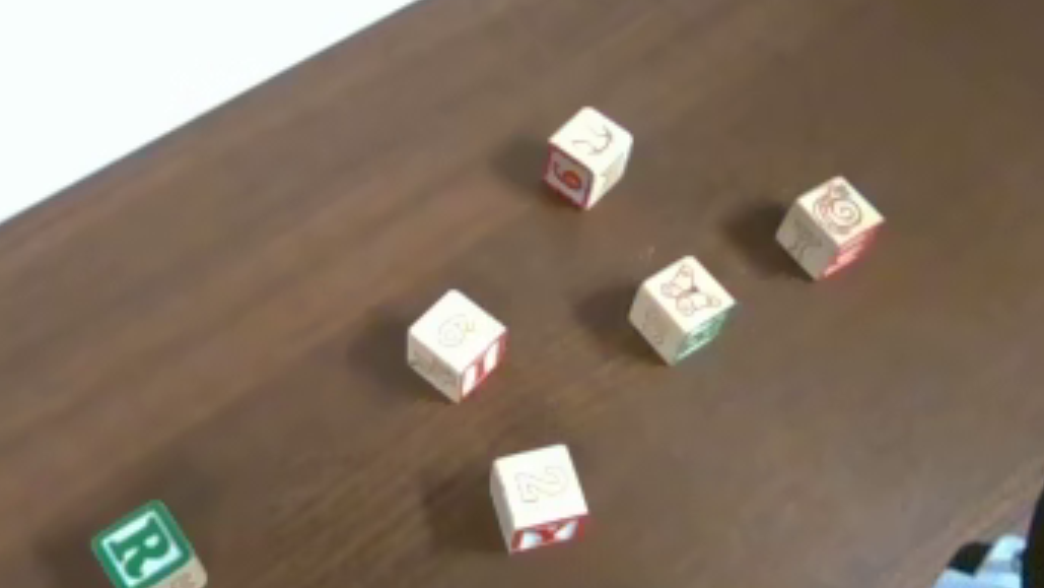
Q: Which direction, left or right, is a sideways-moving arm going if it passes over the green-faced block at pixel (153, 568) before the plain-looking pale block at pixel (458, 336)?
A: right
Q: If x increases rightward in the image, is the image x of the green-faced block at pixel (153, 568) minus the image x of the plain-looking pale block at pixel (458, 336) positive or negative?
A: negative
